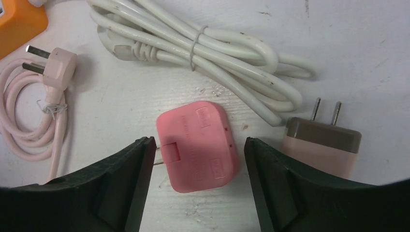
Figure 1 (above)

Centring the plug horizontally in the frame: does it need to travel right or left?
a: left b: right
a
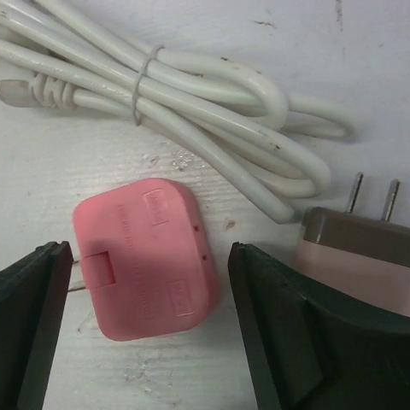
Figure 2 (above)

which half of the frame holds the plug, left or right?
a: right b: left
a
